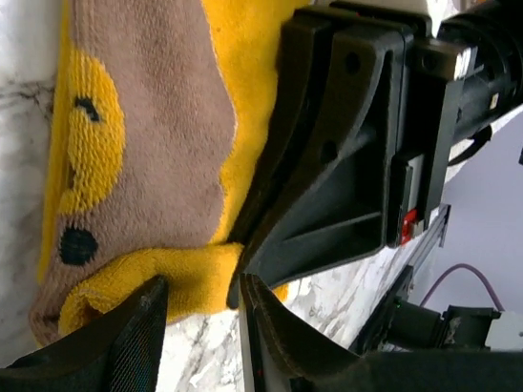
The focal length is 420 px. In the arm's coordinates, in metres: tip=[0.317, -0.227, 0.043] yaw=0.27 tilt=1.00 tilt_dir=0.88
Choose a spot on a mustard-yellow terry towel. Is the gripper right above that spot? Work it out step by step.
Mustard-yellow terry towel: pixel (166, 88)
Where the gripper would land: (177, 273)
Offset right in the image ≈ -0.002 m
Offset up in the image ≈ 0.066 m
Image right, in the arm's axes = (cos(yaw), sin(yaw)) = (cos(0.27), sin(0.27)) = (0.964, 0.267)
Image up, in the arm's axes = (-sin(yaw), cos(yaw)) = (-0.267, 0.964)
Move = offset right × image right + offset up × image up = -0.002 × (0.964, 0.267) + 0.066 × (-0.267, 0.964) = (-0.020, 0.063) m
Goal = tip + move = (0.317, -0.227) + (-0.020, 0.063) = (0.297, -0.164) m
Length of the move = √((-0.020)² + 0.063²) = 0.066 m
Lined up (within 0.02 m)? 0.066 ≥ 0.02, so no
